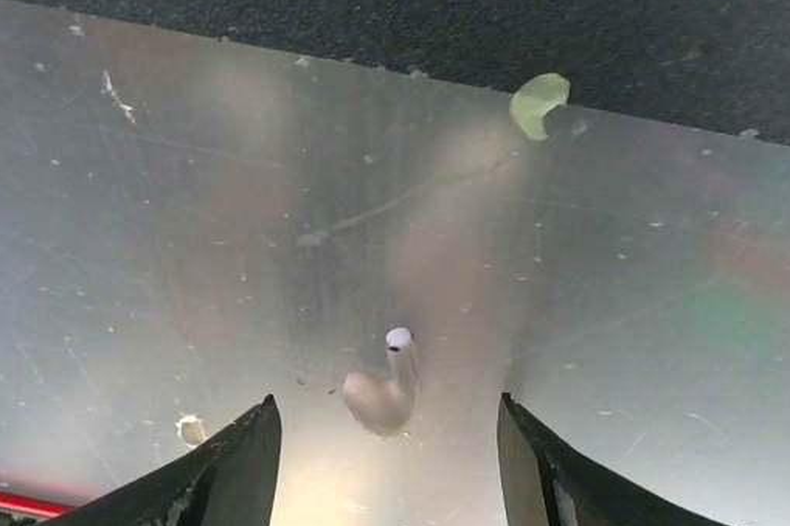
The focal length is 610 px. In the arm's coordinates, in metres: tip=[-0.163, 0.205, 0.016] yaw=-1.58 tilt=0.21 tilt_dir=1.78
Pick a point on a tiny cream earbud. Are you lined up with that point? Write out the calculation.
Tiny cream earbud: pixel (381, 402)
Going straight down, the gripper lands at: (394, 395)
Error right in the picture ≈ -0.004 m
Error up in the picture ≈ -0.005 m
Picture right, in the arm's axes = (cos(yaw), sin(yaw)) = (cos(-1.58), sin(-1.58)) = (-0.009, -1.000)
Picture up, in the arm's axes = (-sin(yaw), cos(yaw)) = (1.000, -0.009)
Move = error right * picture right + error up * picture up = -0.004 * (-0.009, -1.000) + (-0.005) * (1.000, -0.009) = (-0.005, 0.004) m
Goal = tip + move = (-0.163, 0.205) + (-0.005, 0.004) = (-0.168, 0.209) m
Length of the move = sqrt((-0.005)^2 + 0.004^2) = 0.006 m
Lined up (within 0.02 m)? 0.006 < 0.02, so yes
